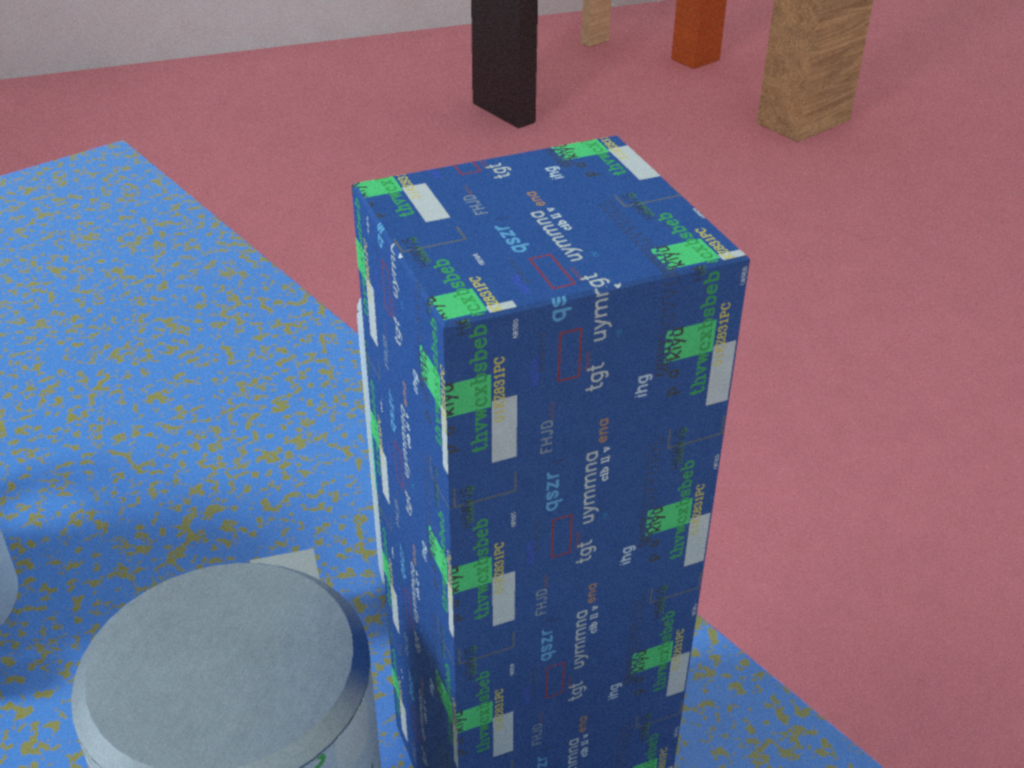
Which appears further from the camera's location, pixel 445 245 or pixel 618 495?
pixel 618 495

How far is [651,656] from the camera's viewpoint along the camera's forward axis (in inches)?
13.21

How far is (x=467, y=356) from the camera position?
247 mm

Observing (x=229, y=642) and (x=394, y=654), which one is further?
(x=394, y=654)

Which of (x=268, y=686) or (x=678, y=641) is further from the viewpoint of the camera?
(x=678, y=641)

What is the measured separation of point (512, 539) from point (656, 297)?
69mm

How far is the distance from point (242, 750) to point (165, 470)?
262mm

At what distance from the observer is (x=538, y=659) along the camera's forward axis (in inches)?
12.43

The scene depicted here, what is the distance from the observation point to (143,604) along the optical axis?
1.032ft

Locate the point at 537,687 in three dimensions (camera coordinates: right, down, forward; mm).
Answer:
(7, 82, 323)

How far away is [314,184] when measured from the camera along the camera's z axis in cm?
253.7

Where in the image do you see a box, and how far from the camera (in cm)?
(544, 449), 27.1 cm

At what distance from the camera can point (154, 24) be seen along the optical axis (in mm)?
2997

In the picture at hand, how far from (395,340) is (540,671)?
0.101m

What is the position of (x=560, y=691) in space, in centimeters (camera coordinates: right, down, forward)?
(1.3, 8.4, 32.8)

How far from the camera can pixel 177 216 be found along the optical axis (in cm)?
69.6

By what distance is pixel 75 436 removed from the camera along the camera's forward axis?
53.8cm

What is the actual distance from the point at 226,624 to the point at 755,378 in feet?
5.801
